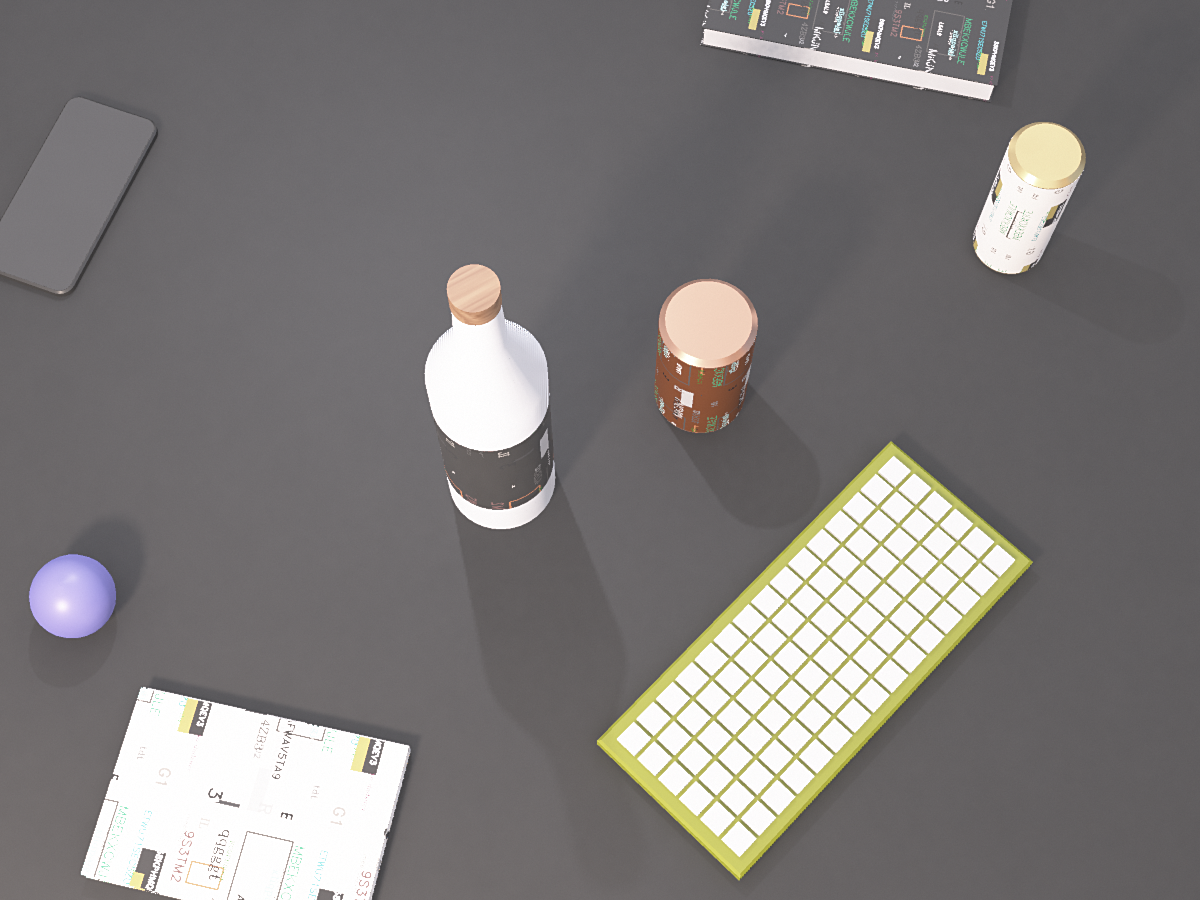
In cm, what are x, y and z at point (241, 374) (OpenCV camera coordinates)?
(-26.2, -5.5, 130.8)

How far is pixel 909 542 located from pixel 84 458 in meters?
0.59

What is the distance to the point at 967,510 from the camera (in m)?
1.25

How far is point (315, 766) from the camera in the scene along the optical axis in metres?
1.19

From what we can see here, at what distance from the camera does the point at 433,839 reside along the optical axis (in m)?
1.18

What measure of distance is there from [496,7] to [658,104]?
0.16 metres

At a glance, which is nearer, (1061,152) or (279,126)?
(1061,152)

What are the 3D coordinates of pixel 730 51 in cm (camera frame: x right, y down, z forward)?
(10.3, -31.4, 141.0)

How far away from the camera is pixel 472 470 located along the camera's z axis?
45.74 inches

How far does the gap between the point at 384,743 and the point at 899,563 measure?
1.225 feet

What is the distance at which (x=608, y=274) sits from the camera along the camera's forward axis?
52.66 inches

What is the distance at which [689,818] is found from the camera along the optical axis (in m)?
1.17

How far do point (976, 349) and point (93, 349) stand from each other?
0.65m

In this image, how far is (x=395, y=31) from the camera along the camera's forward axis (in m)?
1.42

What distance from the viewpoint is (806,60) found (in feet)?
4.59

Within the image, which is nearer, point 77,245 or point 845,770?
point 845,770

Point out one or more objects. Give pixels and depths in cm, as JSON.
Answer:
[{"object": "keyboard", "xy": [813, 658], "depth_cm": 121.3}, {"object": "can", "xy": [704, 354], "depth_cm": 117.9}]

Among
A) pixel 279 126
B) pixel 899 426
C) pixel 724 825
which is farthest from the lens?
pixel 279 126
